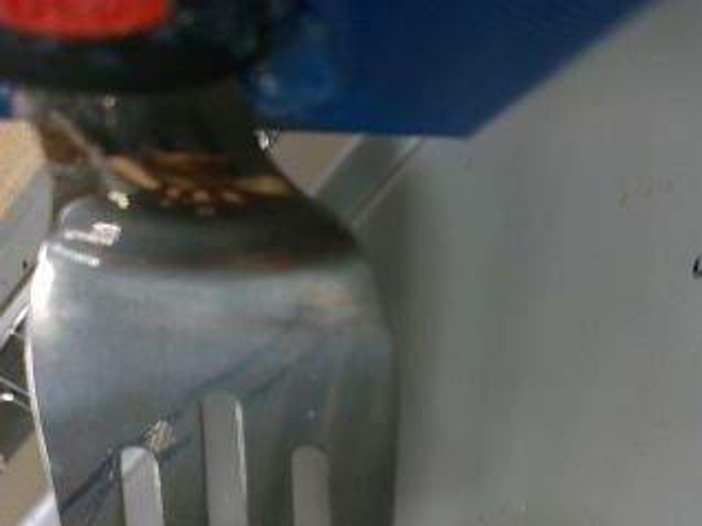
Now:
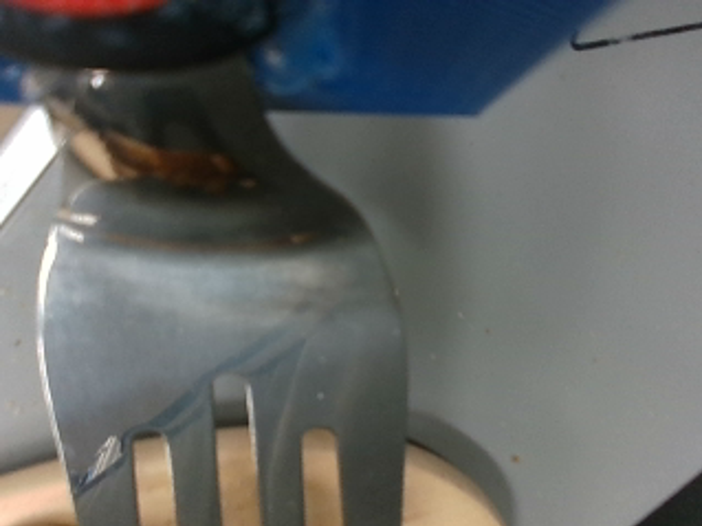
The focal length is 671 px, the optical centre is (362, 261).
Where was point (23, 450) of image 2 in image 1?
out of view
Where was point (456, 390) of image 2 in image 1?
out of view
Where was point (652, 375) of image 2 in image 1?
out of view
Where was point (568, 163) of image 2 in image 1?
[687, 374]
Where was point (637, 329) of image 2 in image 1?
out of view
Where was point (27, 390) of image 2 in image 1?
out of view
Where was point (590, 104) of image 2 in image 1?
out of view
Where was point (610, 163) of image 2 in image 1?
out of view
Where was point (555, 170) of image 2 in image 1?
[674, 381]
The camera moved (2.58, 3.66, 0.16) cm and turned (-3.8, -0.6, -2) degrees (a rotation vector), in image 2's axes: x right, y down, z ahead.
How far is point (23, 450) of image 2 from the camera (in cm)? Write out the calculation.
Same point in image 1: out of view, so can't triangulate
Depth ≈ 15.3 cm
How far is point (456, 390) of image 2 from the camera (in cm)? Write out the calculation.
Same point in image 1: out of view, so can't triangulate
Depth ≈ 16.1 cm
